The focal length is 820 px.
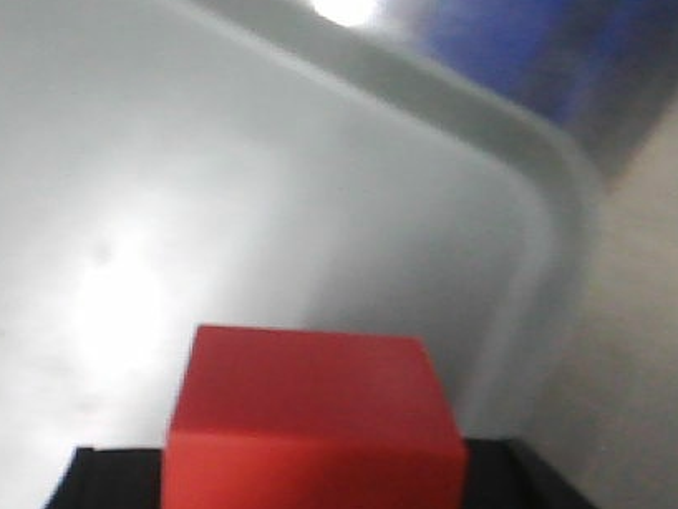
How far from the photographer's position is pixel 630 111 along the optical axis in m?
0.235

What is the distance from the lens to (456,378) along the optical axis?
22.4 cm

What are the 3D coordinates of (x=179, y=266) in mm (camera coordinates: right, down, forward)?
(-43, 3, 219)

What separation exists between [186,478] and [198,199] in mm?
137

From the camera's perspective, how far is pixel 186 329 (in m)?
0.219

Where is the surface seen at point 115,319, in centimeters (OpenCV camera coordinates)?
(-6.0, 1.7, 21.7)

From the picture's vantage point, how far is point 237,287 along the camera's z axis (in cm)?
22.0

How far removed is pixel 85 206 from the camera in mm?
217

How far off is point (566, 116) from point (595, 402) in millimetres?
79

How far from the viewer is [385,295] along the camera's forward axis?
0.223 metres

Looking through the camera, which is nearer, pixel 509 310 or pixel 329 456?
pixel 329 456

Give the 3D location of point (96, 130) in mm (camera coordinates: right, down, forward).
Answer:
(-64, -33, 217)

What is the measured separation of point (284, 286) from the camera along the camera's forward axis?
221mm

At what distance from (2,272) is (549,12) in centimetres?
16.3

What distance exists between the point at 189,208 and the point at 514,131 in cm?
8.8

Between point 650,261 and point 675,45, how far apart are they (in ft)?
0.198

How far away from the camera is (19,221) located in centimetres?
21.5

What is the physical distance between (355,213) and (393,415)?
0.128m

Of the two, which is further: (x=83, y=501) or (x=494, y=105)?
(x=494, y=105)

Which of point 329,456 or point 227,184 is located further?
point 227,184

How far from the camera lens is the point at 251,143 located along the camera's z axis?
0.220 meters
